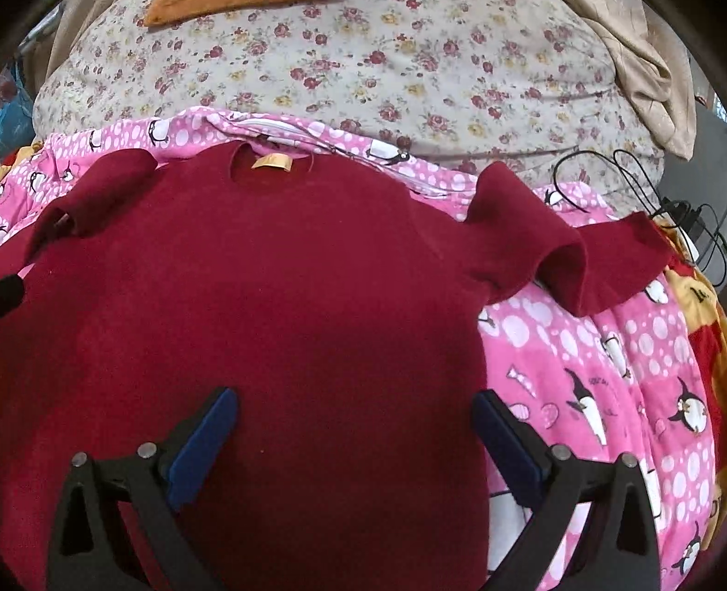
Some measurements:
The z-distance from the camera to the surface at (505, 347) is fifteen centimetres.
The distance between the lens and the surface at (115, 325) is eleven centimetres.
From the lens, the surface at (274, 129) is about twenty-seven centimetres away.
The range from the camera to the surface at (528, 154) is thirty-one centimetres.
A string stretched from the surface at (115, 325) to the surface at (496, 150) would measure forty-three centimetres.
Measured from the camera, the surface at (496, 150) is thirty-one centimetres away.
